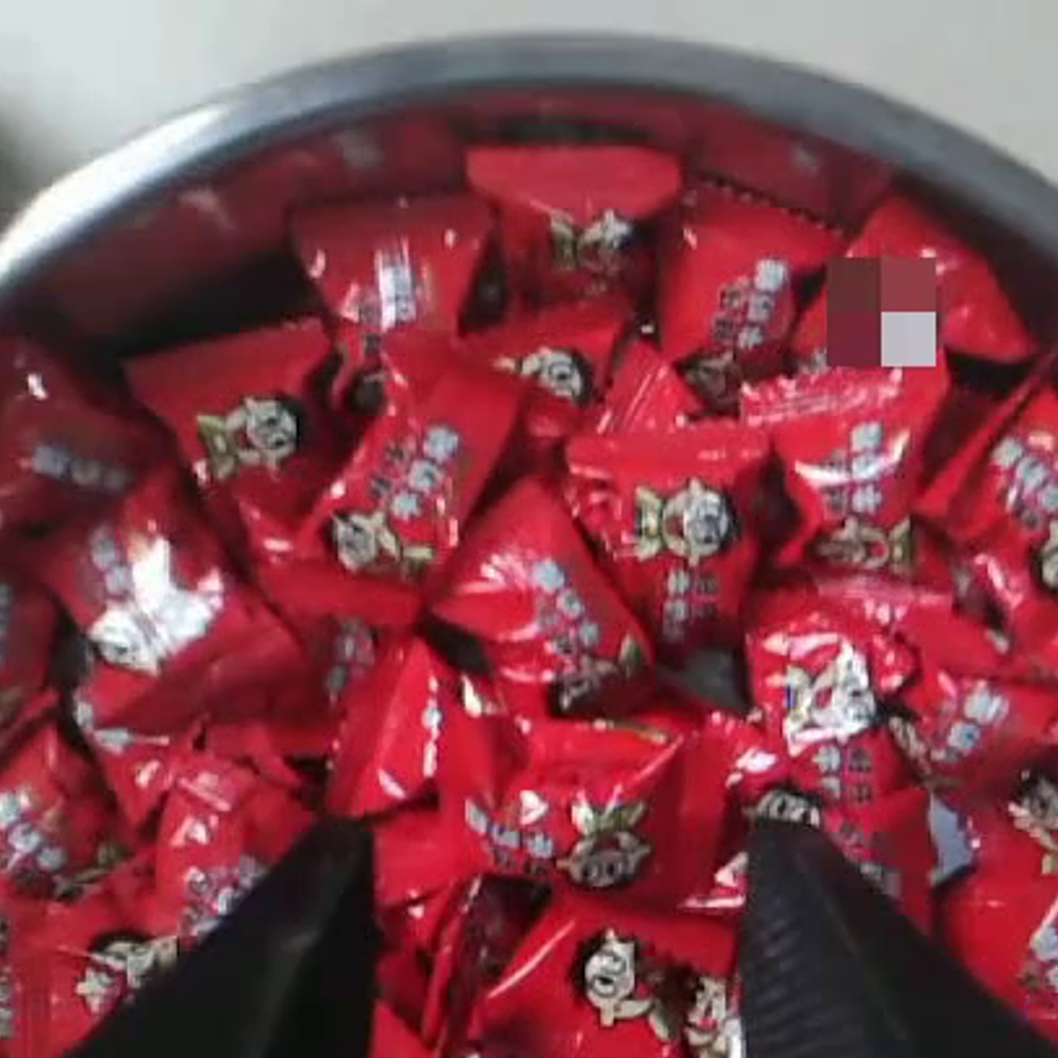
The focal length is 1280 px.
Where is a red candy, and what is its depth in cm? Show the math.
Position in the image: (575, 206)
Edges: (574, 146), (574, 297)
Span in pixels = 297 − 146 = 151 px
Physical span ≈ 2.1 cm
Depth = focal length × physical span / span in pixels = 1280 × 2.1 / 151 = 17.8 cm
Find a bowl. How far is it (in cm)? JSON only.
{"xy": [159, 245], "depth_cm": 18.2}
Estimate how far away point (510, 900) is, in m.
0.184
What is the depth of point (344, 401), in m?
0.196
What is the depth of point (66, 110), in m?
0.212
